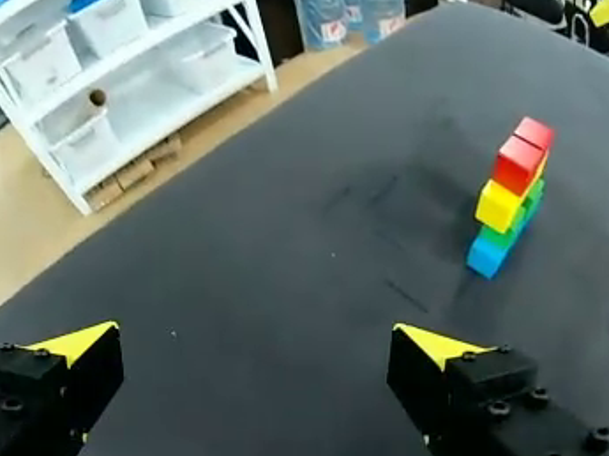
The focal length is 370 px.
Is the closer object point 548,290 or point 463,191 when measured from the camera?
point 548,290

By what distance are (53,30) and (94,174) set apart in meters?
0.636

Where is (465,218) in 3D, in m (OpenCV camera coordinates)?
(0.167, -0.007, 0.361)

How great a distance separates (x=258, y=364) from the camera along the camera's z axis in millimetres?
302

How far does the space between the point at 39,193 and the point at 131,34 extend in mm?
1037

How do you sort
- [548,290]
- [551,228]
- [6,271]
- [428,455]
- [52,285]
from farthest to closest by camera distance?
[6,271] → [52,285] → [551,228] → [548,290] → [428,455]

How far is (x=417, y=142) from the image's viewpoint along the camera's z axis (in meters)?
0.435

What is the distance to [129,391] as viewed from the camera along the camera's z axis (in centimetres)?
29.0

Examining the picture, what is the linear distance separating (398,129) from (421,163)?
6.5 centimetres

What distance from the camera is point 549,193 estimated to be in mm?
360

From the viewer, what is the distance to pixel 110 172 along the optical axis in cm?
139.6

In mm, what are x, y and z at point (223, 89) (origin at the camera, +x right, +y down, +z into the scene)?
(-366, -638, 1599)

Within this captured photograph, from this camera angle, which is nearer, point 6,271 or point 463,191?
point 463,191

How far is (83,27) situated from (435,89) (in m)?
1.217

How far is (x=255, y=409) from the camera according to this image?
0.910 ft

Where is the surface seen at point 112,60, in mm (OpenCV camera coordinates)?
(-704, -616, 1144)

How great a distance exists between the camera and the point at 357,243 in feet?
1.191

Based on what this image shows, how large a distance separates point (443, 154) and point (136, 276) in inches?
14.83

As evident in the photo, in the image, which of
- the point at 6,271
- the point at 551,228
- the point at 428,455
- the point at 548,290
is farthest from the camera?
the point at 6,271

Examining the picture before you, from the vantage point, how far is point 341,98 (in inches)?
19.99

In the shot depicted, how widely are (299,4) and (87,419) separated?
7.120ft

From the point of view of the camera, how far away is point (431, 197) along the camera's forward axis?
1.258ft
